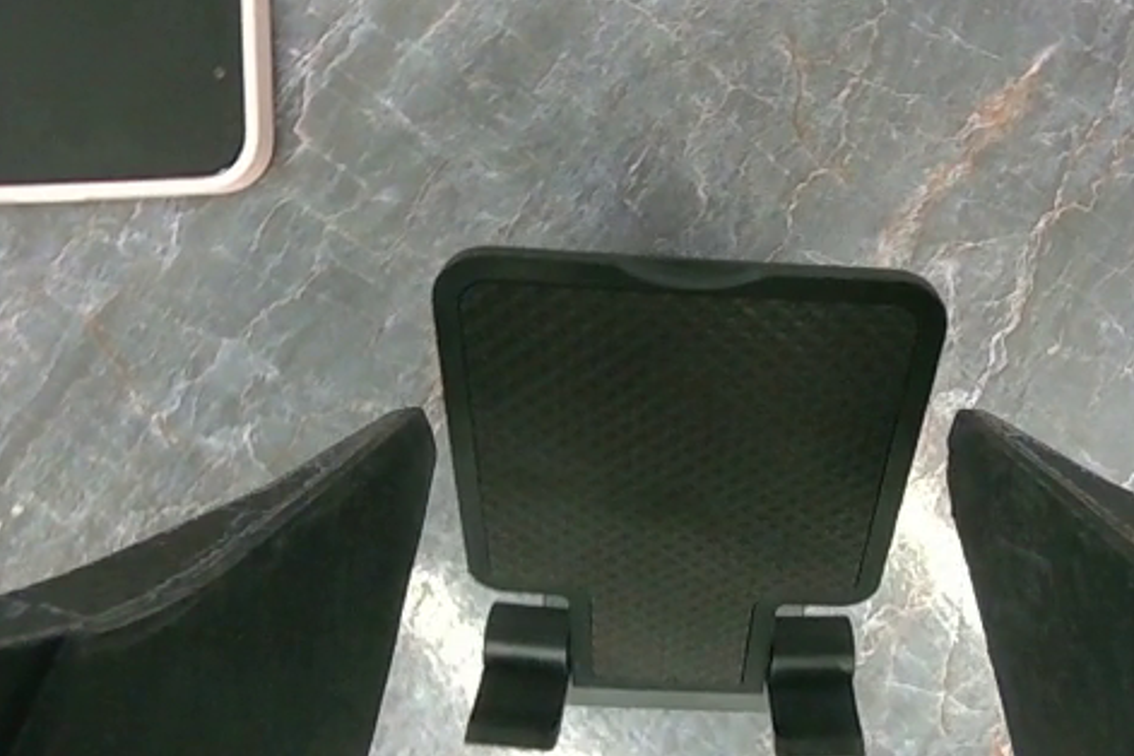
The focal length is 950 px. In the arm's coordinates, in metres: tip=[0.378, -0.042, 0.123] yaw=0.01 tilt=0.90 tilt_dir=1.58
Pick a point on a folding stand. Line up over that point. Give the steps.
Folding stand: at (682, 436)
Spot straight below the gripper: (689, 432)
Offset right in the picture ≈ -0.001 m
Offset up in the picture ≈ 0.000 m
Picture right, in the arm's axes = (cos(yaw), sin(yaw)) = (cos(0.01), sin(0.01)) = (1.000, 0.010)
Picture up, in the arm's axes = (-sin(yaw), cos(yaw)) = (-0.010, 1.000)
Move = offset right × picture right + offset up × picture up = -0.001 × (1.000, 0.010) + 0.000 × (-0.010, 1.000) = (-0.001, 0.000) m
New position = tip + move = (0.378, -0.042) + (-0.001, 0.000) = (0.377, -0.042) m
Length of the move = √((-0.001)² + 0.000²) = 0.001 m
Lined up already (within 0.02 m)? 0.001 < 0.02, so yes
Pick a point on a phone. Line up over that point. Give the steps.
Phone: at (104, 34)
Spot straight below the gripper: (689, 432)
Offset right in the picture ≈ -0.154 m
Offset up in the picture ≈ 0.096 m
Picture right, in the arm's axes = (cos(yaw), sin(yaw)) = (cos(0.01), sin(0.01)) = (1.000, 0.010)
Picture up, in the arm's axes = (-sin(yaw), cos(yaw)) = (-0.010, 1.000)
Move = offset right × picture right + offset up × picture up = -0.154 × (1.000, 0.010) + 0.096 × (-0.010, 1.000) = (-0.155, 0.094) m
New position = tip + move = (0.378, -0.042) + (-0.155, 0.094) = (0.223, 0.052) m
Length of the move = √((-0.155)² + 0.094²) = 0.181 m
Lined up already (within 0.02 m)? 0.181 ≥ 0.02, so no
